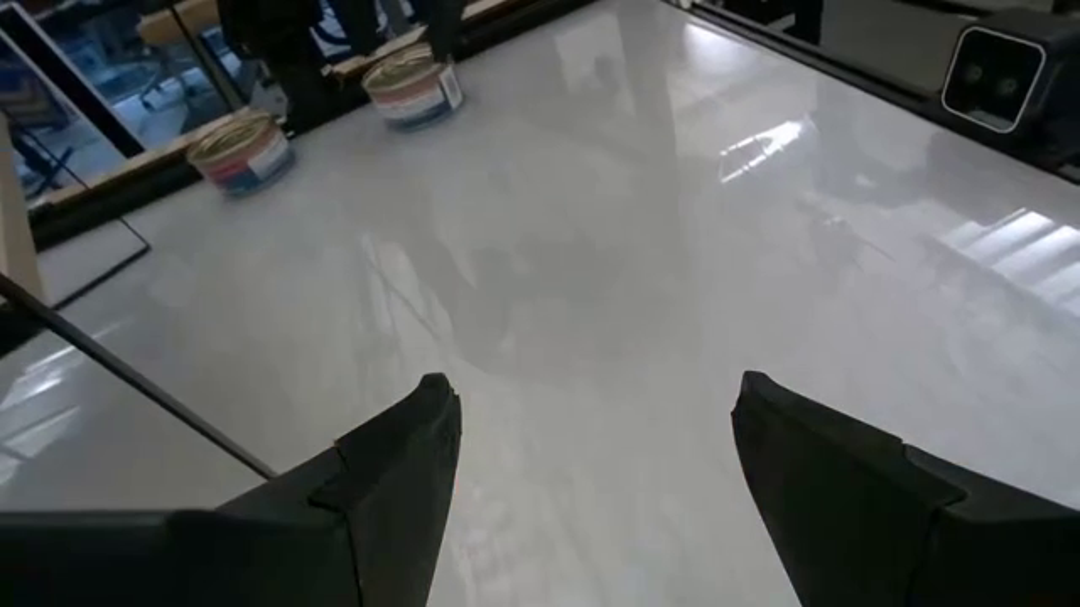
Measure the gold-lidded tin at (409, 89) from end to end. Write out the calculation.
Actual size ≈ 7.4 cm
Edges: (377, 105), (453, 68)
Size in the image = √((453 - 377)² + (105 - 68)²) = 85 px
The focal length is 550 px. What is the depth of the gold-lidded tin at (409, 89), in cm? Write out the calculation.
Depth = focal length × actual size / size in the image = 550 × 7.4 / 85 = 47.9 cm
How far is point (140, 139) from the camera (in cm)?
313.9
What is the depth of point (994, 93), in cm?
26.2
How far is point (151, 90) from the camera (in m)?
3.468
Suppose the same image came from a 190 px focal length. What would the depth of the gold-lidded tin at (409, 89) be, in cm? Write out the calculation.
Depth = focal length × actual size / size in the image = 190 × 7.4 / 85 = 16.5 cm
